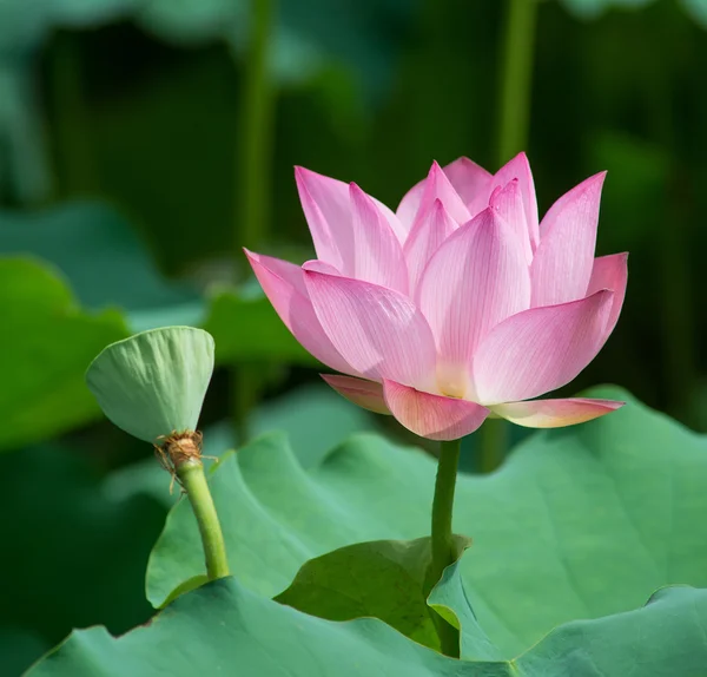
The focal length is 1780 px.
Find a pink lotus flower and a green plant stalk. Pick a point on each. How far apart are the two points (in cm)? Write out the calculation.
Pink lotus flower: pixel (451, 298), depth ≈ 91.3 cm
Green plant stalk: pixel (445, 534), depth ≈ 94.9 cm
Offset in the image plane ≈ 12.5 cm
Depth offset = 94.9 − 91.3 = 3.6 cm
Straight-line distance = √(offset in the image plane² + depth offset²) = √(12.5² + 3.6²) = 13.0 cm
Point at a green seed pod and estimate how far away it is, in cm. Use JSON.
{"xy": [153, 381], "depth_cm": 89.1}
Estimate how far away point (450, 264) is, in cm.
91.3
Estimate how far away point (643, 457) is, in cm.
126.0
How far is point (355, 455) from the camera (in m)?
1.27
